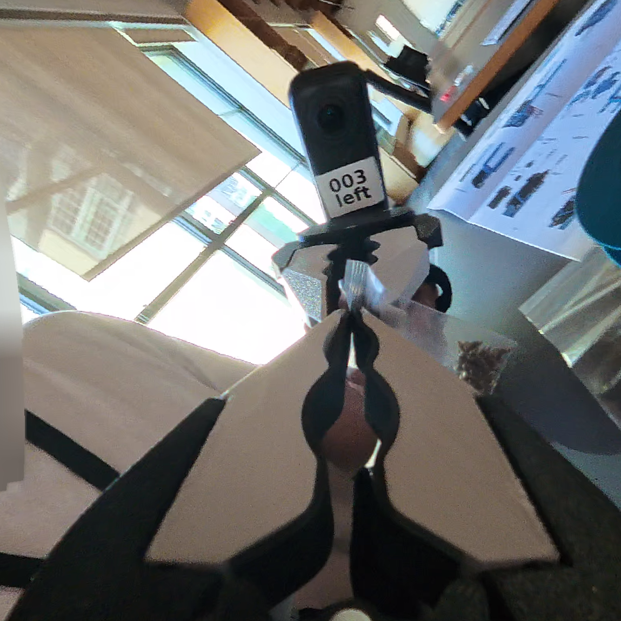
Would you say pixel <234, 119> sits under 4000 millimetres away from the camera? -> nope
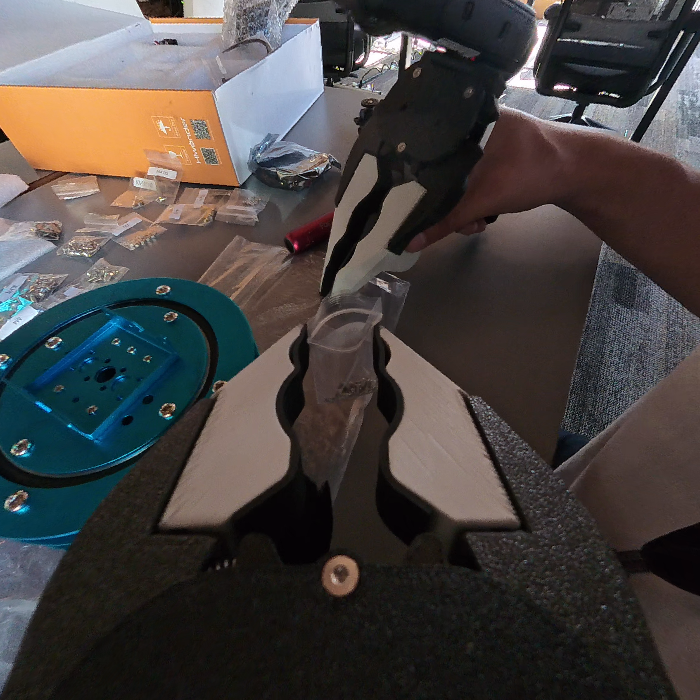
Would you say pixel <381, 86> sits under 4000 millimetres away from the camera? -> yep
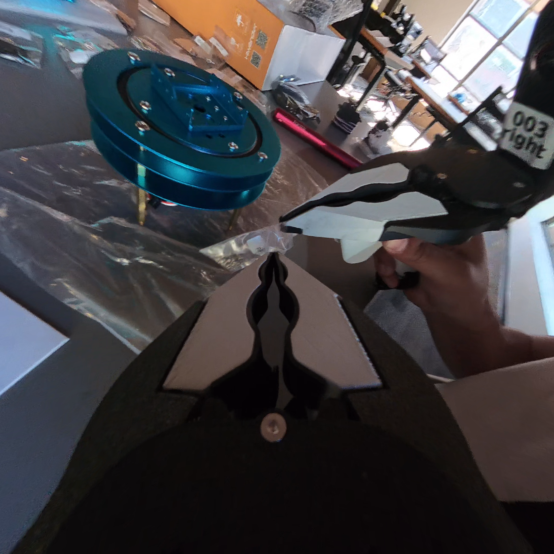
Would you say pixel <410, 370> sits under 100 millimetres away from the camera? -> yep
